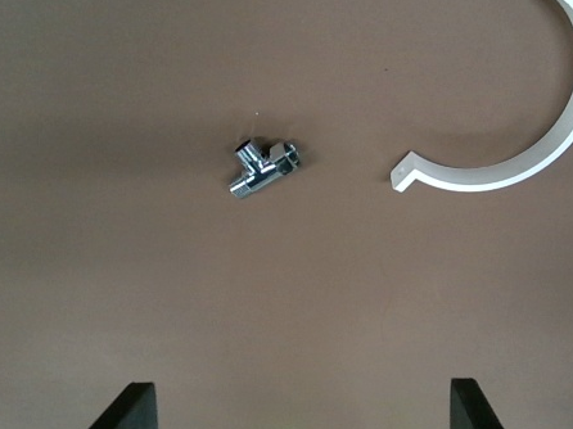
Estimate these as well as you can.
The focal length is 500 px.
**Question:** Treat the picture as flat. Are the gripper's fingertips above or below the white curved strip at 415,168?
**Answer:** Below.

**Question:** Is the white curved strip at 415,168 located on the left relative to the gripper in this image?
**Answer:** No.

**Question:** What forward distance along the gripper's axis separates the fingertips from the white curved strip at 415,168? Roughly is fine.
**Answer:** 23cm.

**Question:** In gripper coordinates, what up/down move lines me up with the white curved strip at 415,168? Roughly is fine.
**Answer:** Up 7cm.

